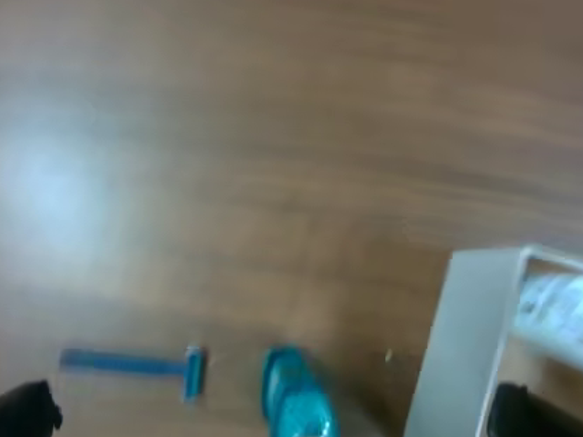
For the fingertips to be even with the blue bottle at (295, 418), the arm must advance 11.3 cm.
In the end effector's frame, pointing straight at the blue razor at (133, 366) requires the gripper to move down.
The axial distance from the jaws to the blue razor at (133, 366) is 22.5 cm.
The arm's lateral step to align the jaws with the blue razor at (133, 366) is 11.7 cm to the left.
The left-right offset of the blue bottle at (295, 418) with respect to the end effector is 1.2 cm to the right.
